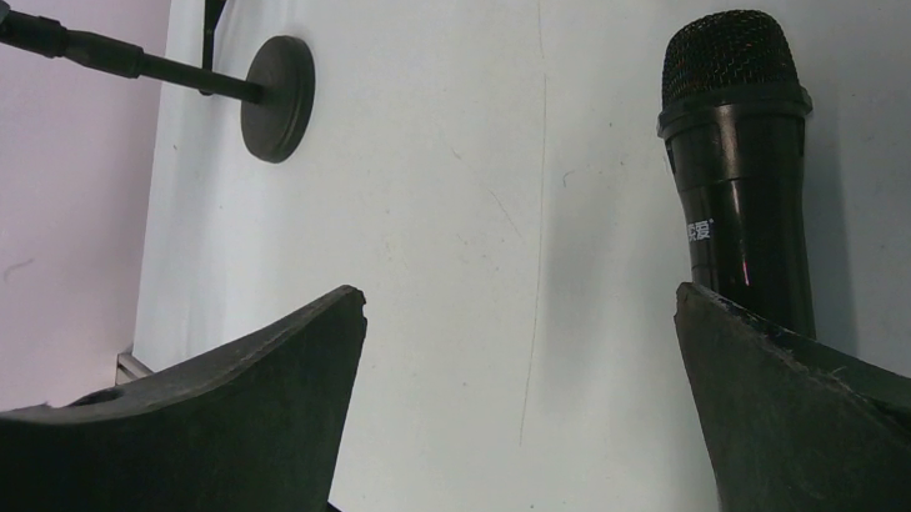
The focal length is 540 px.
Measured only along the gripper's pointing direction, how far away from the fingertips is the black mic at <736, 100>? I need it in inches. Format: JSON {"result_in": 2.2}
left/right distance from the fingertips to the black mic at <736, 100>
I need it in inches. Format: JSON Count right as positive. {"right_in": 2.6}
